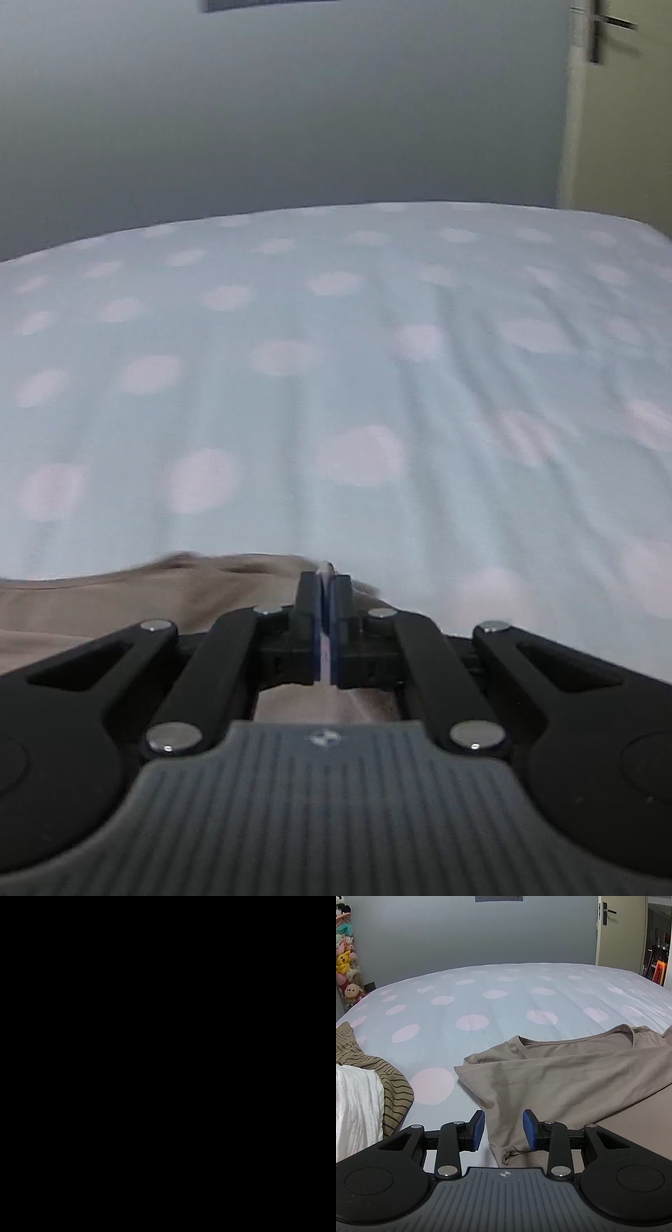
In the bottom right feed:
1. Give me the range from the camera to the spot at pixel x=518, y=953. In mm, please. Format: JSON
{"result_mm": 1479}
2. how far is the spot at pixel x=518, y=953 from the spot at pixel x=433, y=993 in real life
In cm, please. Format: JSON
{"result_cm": 121.2}
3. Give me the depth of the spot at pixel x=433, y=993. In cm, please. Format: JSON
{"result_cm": 57.8}
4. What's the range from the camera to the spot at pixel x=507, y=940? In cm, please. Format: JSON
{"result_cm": 140.6}
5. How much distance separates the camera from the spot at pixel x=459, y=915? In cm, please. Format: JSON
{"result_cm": 121.8}
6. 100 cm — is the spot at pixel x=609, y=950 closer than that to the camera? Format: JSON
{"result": false}
